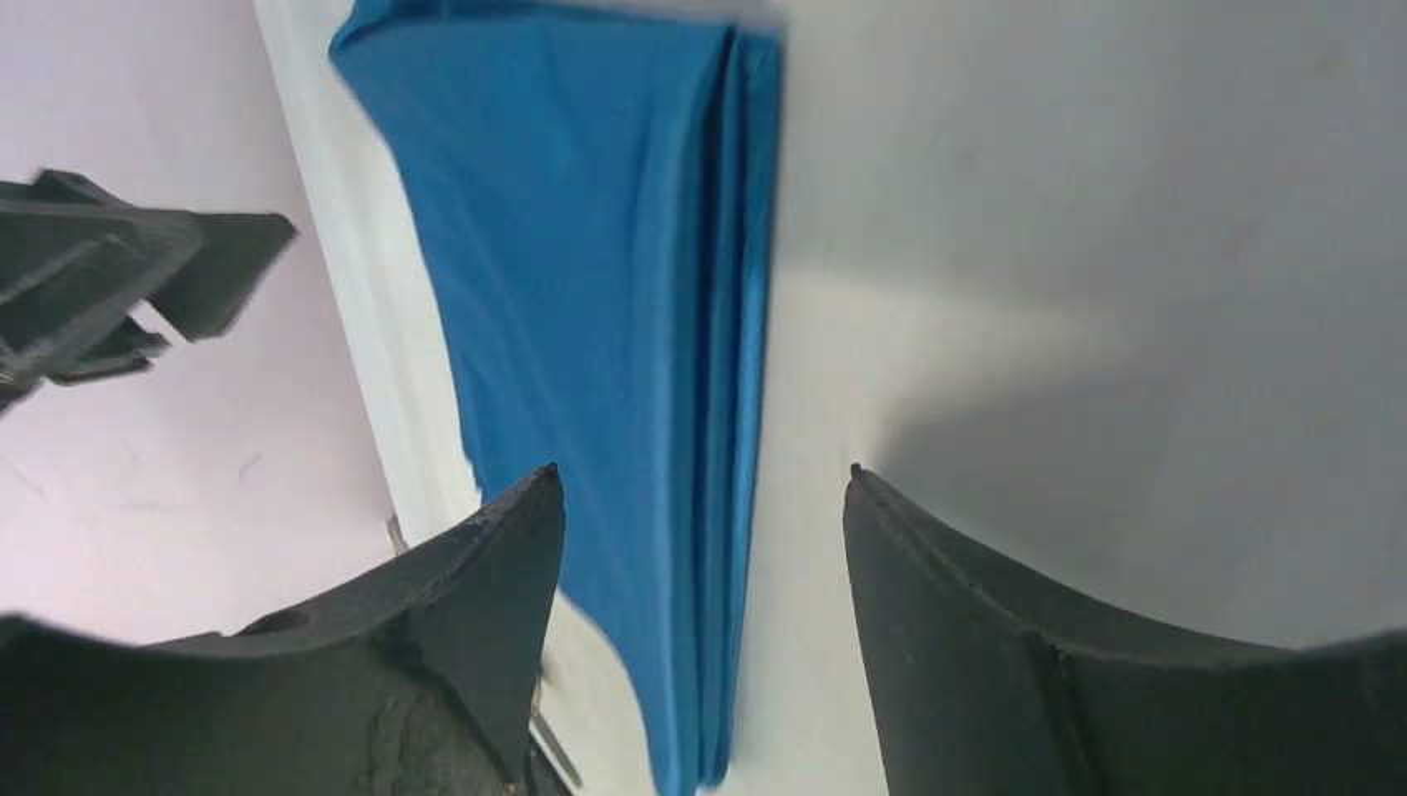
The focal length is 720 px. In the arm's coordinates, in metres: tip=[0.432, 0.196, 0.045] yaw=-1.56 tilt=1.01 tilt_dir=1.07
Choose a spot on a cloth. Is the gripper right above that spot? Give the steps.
Cloth: pixel (573, 120)
Where the gripper would land: (804, 439)
Error right in the picture ≈ -0.088 m
Error up in the picture ≈ 0.063 m
Picture right, in the arm's axes = (cos(yaw), sin(yaw)) = (cos(-1.56), sin(-1.56)) = (0.011, -1.000)
Picture up, in the arm's axes = (-sin(yaw), cos(yaw)) = (1.000, 0.011)
Move = error right × picture right + error up × picture up = -0.088 × (0.011, -1.000) + 0.063 × (1.000, 0.011) = (0.062, 0.089) m
New position = tip + move = (0.432, 0.196) + (0.062, 0.089) = (0.494, 0.285) m
Distance to move = √(0.062² + 0.089²) = 0.108 m
Lined up (within 0.02 m)? 0.108 ≥ 0.02, so no
